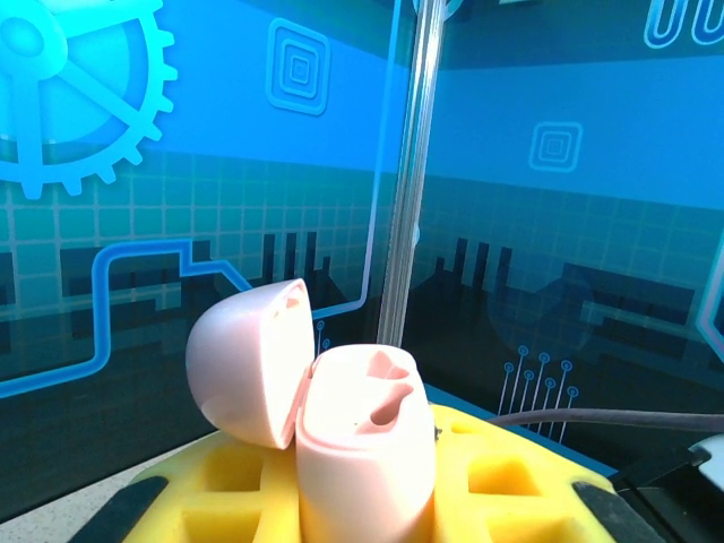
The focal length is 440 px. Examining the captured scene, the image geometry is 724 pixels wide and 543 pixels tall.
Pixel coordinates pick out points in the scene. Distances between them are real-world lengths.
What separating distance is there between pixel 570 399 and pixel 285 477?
766 millimetres

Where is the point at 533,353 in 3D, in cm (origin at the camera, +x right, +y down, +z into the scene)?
(29.4, 14.2, 75.2)

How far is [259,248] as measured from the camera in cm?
65.0

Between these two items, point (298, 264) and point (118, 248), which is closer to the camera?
point (118, 248)

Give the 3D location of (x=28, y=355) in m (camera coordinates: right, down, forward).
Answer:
(-0.348, 0.089, 0.455)

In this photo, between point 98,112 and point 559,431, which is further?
point 559,431

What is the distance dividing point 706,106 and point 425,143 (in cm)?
42.4

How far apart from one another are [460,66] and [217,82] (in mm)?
445

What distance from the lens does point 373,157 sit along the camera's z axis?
796 millimetres

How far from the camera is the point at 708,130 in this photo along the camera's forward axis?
1.862ft

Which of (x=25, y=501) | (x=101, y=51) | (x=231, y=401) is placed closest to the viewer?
(x=231, y=401)

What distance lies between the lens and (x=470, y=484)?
0.228 feet

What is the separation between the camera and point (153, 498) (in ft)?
0.20

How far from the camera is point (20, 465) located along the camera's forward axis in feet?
1.54

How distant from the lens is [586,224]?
0.68m

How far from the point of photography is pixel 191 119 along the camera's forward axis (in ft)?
1.75

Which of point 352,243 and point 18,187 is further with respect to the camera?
point 352,243

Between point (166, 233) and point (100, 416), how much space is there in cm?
23.4

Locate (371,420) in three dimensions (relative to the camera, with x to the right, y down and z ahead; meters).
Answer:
(0.002, 0.023, 0.068)

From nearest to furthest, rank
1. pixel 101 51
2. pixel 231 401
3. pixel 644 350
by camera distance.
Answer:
pixel 231 401 < pixel 101 51 < pixel 644 350

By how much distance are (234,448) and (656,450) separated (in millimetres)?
769

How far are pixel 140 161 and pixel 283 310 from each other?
504mm

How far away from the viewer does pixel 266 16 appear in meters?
0.58
